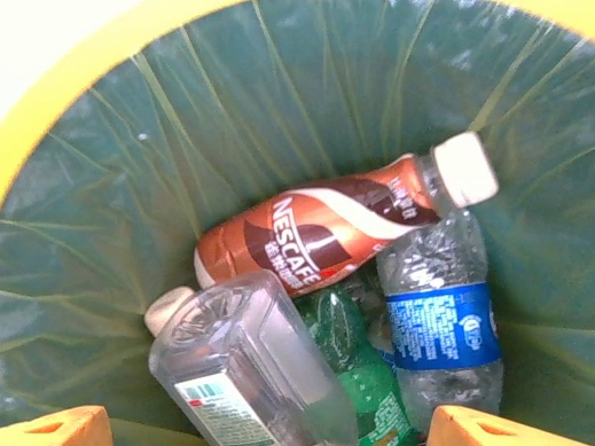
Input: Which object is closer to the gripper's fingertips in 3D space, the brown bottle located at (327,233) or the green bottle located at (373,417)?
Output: the brown bottle
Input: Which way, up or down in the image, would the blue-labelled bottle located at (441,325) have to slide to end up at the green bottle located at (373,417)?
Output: down
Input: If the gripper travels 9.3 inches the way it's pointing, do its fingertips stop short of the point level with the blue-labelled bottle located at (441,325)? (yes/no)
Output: no
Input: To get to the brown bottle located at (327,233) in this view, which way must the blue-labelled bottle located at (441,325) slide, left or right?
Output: left
